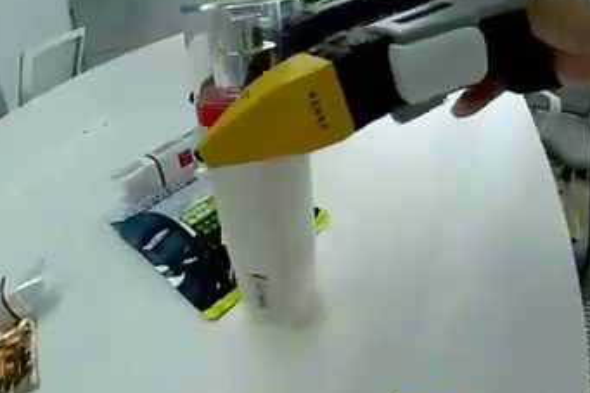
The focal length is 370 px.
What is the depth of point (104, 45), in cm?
252.8
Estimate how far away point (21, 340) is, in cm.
18.2
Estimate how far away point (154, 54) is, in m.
0.877
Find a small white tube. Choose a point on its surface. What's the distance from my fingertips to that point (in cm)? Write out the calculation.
Where the fingertips would meet: pixel (319, 377), depth: about 12.4 cm
Small white tube: pixel (267, 198), depth: about 14.7 cm
Forward = object depth - fingertip depth = 14.7 - 12.4 = 2.3 cm
Right of the fingertips: about -2.1 cm
Down from the fingertips: about -6.6 cm
Distance = sqrt(forward^2 + right^2 + down^2) = sqrt(2.3^2 + (-2.1)^2 + (-6.6)^2) = 7.3 cm
